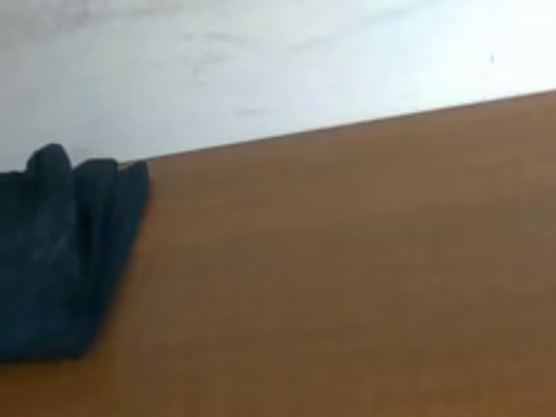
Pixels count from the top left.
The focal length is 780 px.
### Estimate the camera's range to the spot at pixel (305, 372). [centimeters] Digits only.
37.9

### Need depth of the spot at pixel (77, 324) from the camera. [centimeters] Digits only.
42.8

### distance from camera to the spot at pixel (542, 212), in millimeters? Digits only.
469

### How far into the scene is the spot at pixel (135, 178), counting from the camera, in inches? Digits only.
23.4

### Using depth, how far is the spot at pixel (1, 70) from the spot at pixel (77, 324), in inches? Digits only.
10.9

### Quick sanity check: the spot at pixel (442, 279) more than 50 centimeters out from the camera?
No

